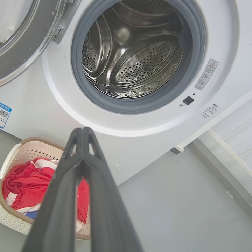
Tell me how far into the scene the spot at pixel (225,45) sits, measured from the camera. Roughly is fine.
Looks like 0.46 meters.
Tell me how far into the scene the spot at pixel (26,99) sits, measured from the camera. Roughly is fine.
Looks like 0.48 meters.
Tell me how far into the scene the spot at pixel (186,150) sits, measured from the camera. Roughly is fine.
Looks like 1.69 meters.
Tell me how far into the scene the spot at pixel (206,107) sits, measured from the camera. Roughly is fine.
Looks like 0.54 meters.
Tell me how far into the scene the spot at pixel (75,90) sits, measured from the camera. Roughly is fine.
Looks like 0.50 meters.
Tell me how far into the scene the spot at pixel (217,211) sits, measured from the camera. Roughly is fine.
Looks like 1.28 meters.
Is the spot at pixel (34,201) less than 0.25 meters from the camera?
No.
